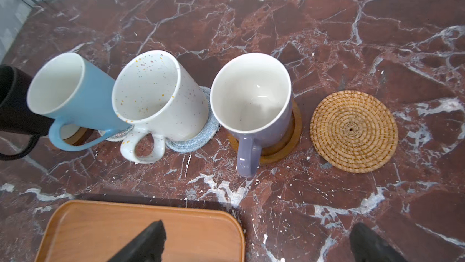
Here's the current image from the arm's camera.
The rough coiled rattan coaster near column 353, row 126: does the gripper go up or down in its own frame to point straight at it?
down
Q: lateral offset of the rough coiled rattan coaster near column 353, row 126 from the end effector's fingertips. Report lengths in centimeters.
right: 13.5 cm
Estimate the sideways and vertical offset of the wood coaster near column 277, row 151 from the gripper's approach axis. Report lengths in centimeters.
right: 3.3 cm and down: 5.9 cm
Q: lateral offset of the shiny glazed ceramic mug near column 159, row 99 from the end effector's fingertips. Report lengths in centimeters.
left: 14.4 cm
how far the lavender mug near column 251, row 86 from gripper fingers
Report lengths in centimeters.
approx. 18.7 cm
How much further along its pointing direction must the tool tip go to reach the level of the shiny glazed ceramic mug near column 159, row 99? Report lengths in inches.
approx. 8.5 in
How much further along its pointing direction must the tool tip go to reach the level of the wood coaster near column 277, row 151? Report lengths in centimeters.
approx. 14.9 cm
